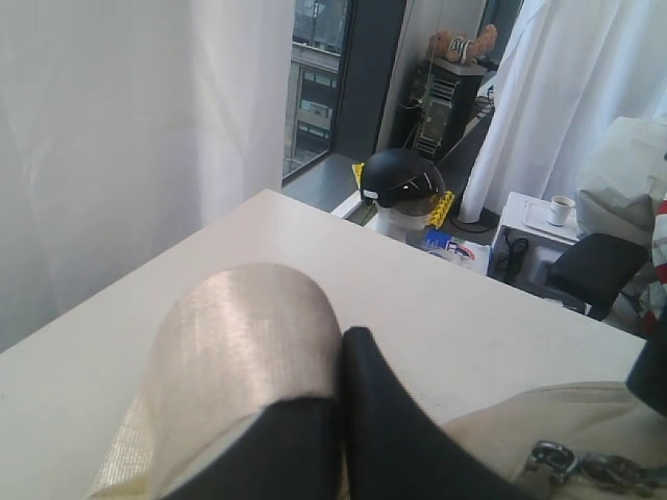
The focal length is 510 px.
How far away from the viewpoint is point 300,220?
797 millimetres

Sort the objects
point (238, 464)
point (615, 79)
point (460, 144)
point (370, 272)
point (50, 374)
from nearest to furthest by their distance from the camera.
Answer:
point (238, 464) < point (50, 374) < point (370, 272) < point (615, 79) < point (460, 144)

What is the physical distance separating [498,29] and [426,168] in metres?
1.68

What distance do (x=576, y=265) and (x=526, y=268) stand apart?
71.28 inches

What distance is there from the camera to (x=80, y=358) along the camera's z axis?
50.0cm

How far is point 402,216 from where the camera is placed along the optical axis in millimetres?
2703

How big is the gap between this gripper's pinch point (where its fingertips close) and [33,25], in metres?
0.47

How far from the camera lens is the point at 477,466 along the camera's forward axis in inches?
2.62

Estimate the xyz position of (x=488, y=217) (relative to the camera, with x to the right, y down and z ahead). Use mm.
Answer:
(1067, -64, 3517)

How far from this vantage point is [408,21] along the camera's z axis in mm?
3189

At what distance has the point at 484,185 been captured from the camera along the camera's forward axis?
336.8 centimetres

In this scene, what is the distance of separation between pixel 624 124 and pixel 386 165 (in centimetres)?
143.6

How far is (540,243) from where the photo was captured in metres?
2.82

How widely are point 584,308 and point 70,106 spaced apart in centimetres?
115.0

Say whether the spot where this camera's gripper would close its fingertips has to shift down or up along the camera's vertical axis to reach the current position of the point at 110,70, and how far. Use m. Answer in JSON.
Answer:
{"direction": "up", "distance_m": 0.194}

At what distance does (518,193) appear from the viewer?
10.900 feet

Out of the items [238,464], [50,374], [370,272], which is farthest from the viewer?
[370,272]

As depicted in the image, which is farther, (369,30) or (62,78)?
(369,30)

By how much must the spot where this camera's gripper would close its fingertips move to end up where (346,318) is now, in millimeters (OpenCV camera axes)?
(15, 75, 476)

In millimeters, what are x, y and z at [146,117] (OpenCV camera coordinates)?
(-215, -127, 598)

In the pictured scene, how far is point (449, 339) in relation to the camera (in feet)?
1.91

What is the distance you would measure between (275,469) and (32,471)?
1.393 ft

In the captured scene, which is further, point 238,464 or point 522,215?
point 522,215

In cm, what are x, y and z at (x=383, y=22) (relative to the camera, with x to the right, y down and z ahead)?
(31.1, -125.2, 316.1)

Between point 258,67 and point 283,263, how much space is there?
0.28m

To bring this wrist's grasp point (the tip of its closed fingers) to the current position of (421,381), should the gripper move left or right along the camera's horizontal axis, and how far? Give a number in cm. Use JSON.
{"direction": "right", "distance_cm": 8.8}
